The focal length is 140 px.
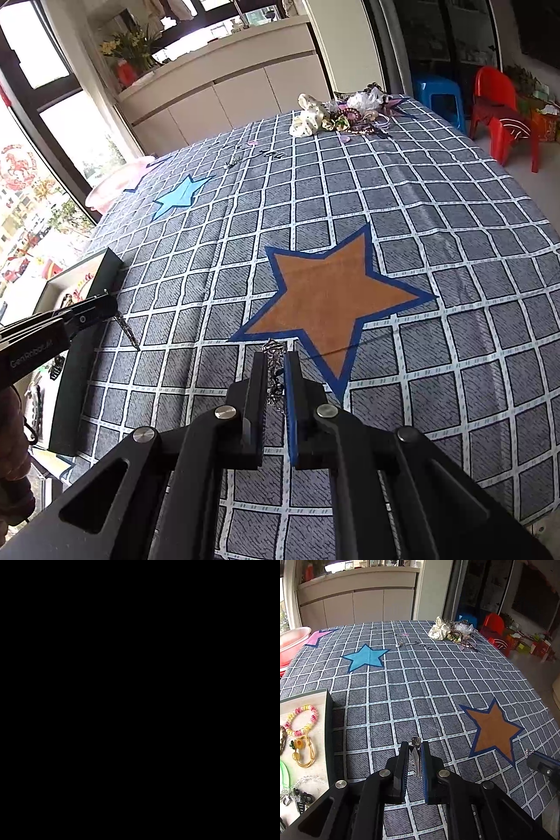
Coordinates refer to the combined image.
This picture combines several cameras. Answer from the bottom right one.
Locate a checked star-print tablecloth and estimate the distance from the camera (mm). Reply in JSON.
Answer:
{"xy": [425, 690], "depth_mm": 278}

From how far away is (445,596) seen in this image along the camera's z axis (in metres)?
1.10

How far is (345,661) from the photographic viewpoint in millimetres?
315

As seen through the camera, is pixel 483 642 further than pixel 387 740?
Yes

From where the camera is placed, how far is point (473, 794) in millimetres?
61

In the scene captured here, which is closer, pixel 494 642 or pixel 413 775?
pixel 413 775

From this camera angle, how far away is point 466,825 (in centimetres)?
3.8

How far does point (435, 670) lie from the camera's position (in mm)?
323

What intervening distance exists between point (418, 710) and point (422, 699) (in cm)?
2.6

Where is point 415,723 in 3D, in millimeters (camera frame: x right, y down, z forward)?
(-7, 37, 226)

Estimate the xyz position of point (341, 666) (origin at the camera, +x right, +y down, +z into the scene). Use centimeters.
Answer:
(-19.0, -8.4, 29.9)

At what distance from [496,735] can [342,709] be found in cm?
28.4

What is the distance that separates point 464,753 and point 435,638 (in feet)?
1.24

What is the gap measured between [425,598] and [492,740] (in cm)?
132.7

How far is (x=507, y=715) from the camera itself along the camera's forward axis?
0.881ft

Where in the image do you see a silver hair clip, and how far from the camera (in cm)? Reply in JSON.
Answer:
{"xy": [415, 754], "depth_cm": 12.4}

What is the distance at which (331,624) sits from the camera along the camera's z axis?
105.1 cm

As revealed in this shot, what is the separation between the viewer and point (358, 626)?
18.92 inches

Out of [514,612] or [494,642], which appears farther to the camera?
[514,612]
